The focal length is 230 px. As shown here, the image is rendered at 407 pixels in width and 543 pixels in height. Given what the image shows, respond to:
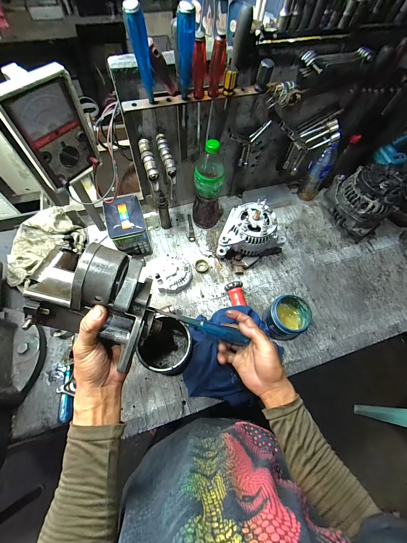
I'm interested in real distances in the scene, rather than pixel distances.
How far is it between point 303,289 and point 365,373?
1671mm

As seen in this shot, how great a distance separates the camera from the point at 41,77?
338mm

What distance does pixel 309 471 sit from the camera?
34.0 centimetres

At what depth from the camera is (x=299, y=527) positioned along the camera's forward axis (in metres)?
0.22

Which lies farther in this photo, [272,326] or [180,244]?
[180,244]

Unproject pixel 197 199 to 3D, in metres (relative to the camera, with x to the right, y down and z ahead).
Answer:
(-0.017, -0.207, 0.650)

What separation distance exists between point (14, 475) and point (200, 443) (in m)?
1.36

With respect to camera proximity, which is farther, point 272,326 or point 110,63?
point 272,326

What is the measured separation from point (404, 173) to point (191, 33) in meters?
1.74

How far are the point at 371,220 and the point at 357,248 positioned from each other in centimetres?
12.5

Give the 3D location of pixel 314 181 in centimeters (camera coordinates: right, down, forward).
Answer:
(36.5, -29.7, 74.8)

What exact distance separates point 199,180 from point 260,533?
58.4 centimetres

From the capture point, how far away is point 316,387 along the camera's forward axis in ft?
6.22

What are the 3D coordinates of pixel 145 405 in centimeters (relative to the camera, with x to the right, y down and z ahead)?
(-13.1, 30.2, 52.3)

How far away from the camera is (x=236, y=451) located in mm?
369

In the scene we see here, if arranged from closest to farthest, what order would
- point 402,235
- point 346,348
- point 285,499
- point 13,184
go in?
point 285,499 → point 346,348 → point 402,235 → point 13,184

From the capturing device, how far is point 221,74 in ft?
1.36

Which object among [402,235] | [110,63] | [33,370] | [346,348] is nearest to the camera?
[110,63]

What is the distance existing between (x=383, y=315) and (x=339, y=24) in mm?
686

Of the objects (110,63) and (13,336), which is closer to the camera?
(110,63)

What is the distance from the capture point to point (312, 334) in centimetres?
61.0

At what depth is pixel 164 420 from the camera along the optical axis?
0.51 metres

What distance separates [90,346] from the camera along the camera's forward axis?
0.969 feet
